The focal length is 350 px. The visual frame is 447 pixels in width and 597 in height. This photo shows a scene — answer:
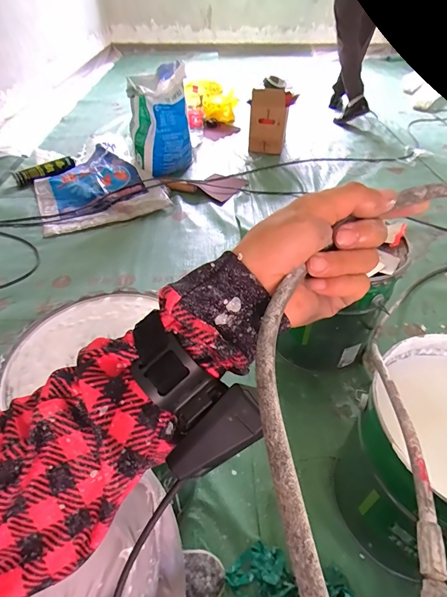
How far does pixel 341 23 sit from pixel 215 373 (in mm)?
2499

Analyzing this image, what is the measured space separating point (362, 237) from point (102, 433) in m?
0.200

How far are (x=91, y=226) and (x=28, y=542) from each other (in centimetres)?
136.4

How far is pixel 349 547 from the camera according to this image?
0.640 m

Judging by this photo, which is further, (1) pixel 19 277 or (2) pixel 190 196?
(2) pixel 190 196

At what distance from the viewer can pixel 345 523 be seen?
66.0 centimetres

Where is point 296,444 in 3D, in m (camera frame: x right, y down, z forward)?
(0.161, 0.321, 0.769)

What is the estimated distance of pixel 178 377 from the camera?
212 mm

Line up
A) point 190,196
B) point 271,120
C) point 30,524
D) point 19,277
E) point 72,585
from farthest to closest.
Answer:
point 271,120
point 190,196
point 19,277
point 72,585
point 30,524

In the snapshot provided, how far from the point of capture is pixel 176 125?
167.1 cm

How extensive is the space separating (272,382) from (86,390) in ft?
0.359

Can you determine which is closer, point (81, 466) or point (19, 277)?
point (81, 466)

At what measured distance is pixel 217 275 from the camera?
0.724 feet

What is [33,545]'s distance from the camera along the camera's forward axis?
0.672 feet

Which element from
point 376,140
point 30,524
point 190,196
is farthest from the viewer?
point 376,140

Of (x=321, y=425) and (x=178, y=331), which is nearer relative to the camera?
(x=178, y=331)

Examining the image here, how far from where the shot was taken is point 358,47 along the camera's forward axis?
2090 millimetres

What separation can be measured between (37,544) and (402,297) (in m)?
1.154

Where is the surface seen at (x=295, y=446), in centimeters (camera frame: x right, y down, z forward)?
(15.7, 32.3, 76.7)

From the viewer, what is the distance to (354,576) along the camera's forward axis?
61.7 centimetres

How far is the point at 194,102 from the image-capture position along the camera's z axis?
2412 millimetres

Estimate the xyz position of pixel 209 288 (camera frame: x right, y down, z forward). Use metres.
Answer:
(-0.008, -0.006, 0.214)

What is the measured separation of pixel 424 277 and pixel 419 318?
0.214 metres
